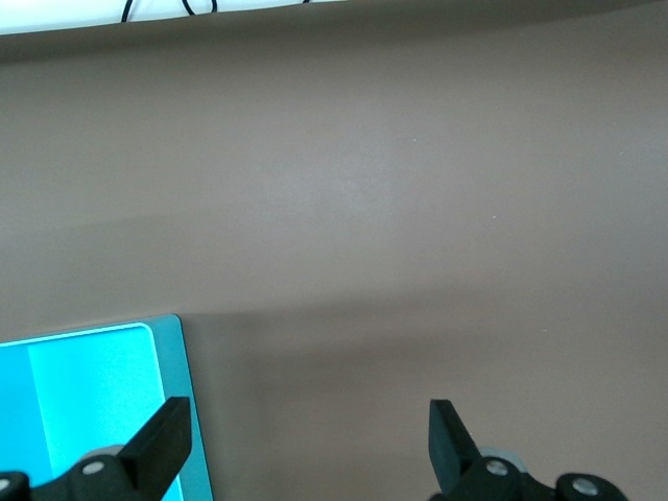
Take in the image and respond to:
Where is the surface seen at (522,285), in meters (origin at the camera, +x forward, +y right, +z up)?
(0.557, 0.256, -0.042)

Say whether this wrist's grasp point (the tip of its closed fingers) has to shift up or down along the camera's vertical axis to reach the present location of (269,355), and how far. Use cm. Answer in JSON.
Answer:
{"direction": "down", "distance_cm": 7.8}

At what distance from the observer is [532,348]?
0.562m

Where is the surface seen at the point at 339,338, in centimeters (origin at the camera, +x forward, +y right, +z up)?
(56.3, 0.3, -11.6)

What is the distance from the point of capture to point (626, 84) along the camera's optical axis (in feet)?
1.769

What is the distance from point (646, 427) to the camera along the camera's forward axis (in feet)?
1.861

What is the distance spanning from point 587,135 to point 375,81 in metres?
0.296

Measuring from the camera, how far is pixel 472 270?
1.825ft

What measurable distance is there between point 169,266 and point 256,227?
133 millimetres

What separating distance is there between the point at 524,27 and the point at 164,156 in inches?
20.29

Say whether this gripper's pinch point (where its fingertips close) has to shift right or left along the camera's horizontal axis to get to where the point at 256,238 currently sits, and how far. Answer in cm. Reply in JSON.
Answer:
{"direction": "left", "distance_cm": 10.1}

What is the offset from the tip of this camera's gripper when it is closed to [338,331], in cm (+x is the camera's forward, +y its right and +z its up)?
(39.9, 1.2, -4.4)

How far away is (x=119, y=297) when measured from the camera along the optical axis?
1.846 feet

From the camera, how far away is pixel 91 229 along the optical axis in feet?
1.829

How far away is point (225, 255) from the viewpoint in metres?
0.558

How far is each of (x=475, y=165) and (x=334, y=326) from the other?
11.51 inches

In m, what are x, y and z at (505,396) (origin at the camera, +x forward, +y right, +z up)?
(0.566, 0.237, -0.199)

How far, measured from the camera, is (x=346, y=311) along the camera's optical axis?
22.09 inches

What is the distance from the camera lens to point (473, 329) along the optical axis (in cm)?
56.1

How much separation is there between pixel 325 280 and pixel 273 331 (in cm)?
10.1

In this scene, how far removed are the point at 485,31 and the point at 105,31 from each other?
511 millimetres

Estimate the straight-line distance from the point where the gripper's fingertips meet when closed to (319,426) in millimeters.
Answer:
445
